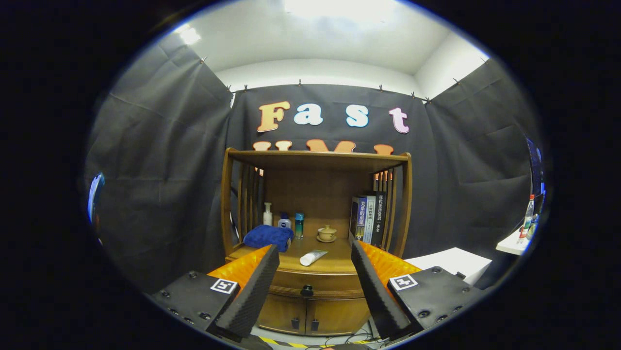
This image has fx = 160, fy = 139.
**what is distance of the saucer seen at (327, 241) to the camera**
The z-distance from the camera to the saucer seen at (327, 241) is 665 millimeters.

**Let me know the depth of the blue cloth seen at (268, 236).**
The blue cloth seen at (268, 236) has a depth from the camera of 566 millimeters.

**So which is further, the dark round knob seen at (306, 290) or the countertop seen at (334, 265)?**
Given the dark round knob seen at (306, 290) and the countertop seen at (334, 265), the farther one from the lens is the countertop.

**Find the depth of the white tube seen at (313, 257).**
The scene depth at the white tube seen at (313, 257) is 454 millimeters.

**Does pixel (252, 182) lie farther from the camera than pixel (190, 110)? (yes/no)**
no

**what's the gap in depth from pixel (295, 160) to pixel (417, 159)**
From the camera, pixel (417, 159) is more distant than pixel (295, 160) by 603 millimeters.

